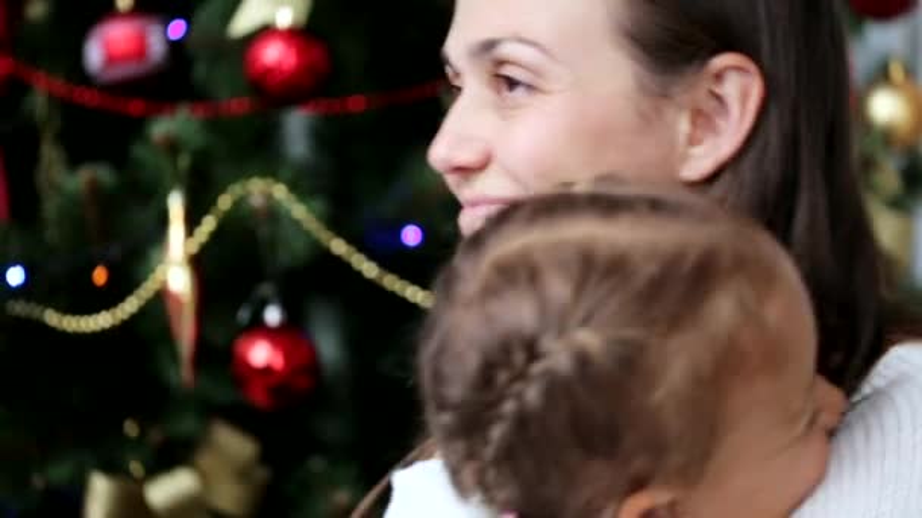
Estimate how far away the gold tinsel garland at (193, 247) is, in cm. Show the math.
Endpoints: (5, 311), (410, 281)
Real size: about 30.3 cm
Size in the image = sqrt((410 - 5)^2 + (311 - 281)^2) = 406 px
Focal length: about 3860 px
Depth = focal length * real size / size in the image = 3860 * 30.3 / 406 = 288.1 cm
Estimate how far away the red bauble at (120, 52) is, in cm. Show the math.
Endpoints: (81, 49), (169, 49)
Real size: about 6.4 cm
Size in the image = 169 - 81 = 88 px
Depth = focal length * real size / size in the image = 3860 * 6.4 / 88 = 280.7 cm
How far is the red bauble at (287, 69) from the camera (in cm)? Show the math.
Endpoints: (242, 65), (331, 65)
Real size: about 6.4 cm
Size in the image = 331 - 242 = 89 px
Depth = focal length * real size / size in the image = 3860 * 6.4 / 89 = 277.6 cm
